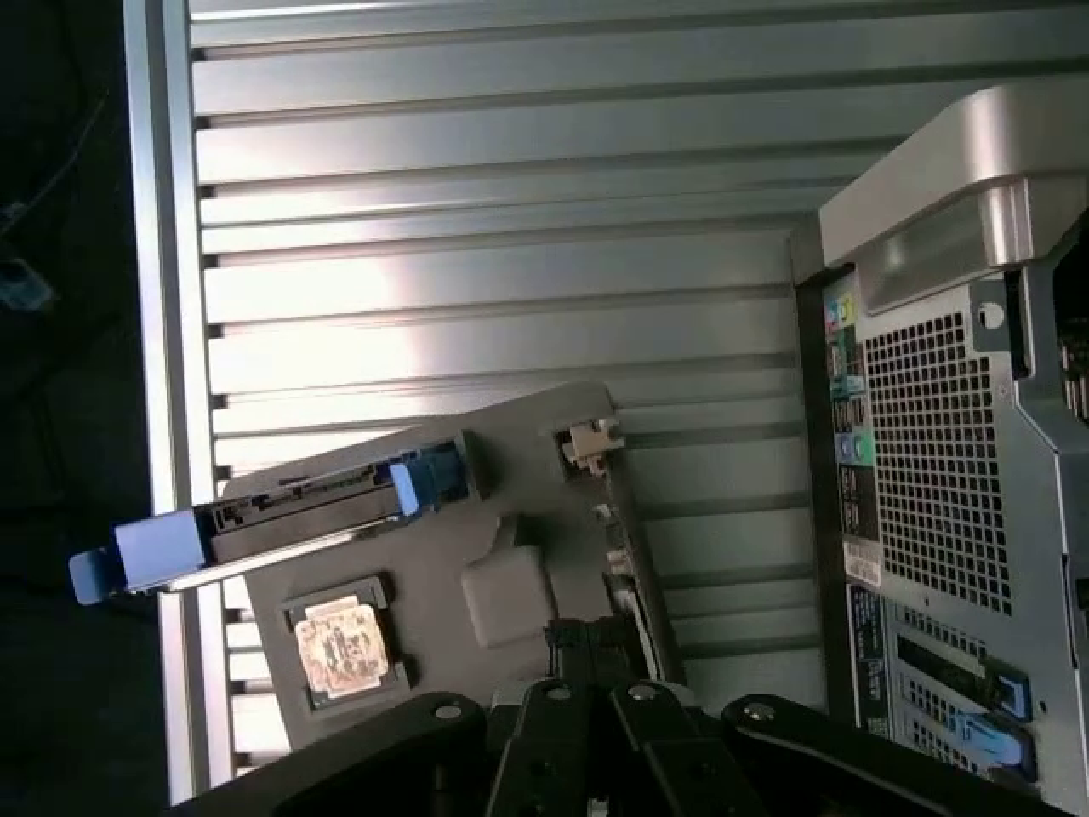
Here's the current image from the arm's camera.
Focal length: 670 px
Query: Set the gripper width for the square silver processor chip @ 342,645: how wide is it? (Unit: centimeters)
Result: About 4.4 cm
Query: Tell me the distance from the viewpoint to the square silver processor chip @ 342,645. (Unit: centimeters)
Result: About 34.8 cm
